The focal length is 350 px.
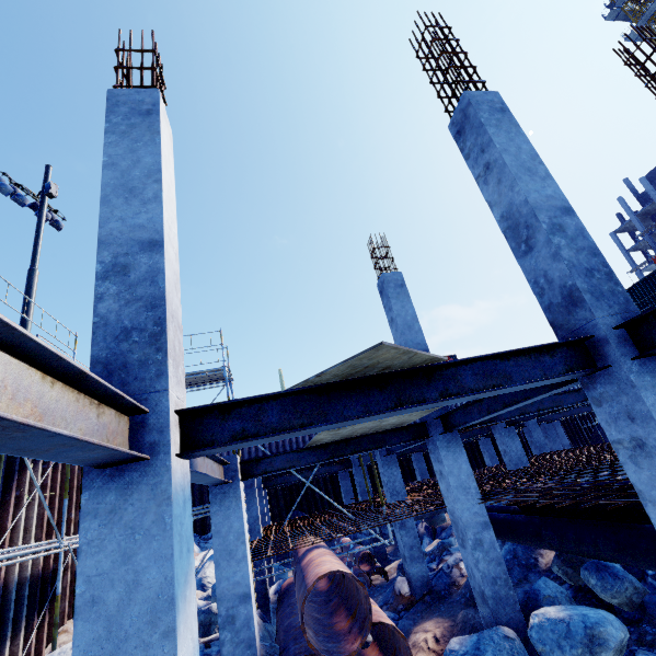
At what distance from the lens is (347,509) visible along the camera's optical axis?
13086 mm

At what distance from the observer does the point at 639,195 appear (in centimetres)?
5761

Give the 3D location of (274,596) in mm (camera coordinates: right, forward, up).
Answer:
(-2057, 13647, -10390)

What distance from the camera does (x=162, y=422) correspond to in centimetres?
282

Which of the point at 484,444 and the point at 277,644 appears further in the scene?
the point at 484,444

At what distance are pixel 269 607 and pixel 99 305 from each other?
11.1 metres

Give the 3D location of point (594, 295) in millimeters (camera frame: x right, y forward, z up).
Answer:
(3040, 3930, 376)

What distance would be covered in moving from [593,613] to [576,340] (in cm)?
503

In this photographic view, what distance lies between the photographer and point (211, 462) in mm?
6120

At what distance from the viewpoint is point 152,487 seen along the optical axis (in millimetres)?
2621

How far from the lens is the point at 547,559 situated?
10048 millimetres

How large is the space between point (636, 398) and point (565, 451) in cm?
1458

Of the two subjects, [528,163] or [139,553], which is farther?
[528,163]

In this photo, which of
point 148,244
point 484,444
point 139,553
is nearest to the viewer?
point 139,553

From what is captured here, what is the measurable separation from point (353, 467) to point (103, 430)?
16.3m

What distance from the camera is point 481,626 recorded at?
7931 millimetres

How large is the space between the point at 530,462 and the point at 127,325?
15931 mm

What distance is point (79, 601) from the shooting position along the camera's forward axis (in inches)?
90.6

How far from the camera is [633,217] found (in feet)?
181

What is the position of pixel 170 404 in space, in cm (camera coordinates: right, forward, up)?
(-129, 291, -63)

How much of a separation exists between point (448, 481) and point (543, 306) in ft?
16.1

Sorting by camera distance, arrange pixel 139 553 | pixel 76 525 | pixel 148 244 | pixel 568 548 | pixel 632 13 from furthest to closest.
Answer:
pixel 632 13
pixel 76 525
pixel 568 548
pixel 148 244
pixel 139 553

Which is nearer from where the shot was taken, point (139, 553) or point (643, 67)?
point (139, 553)
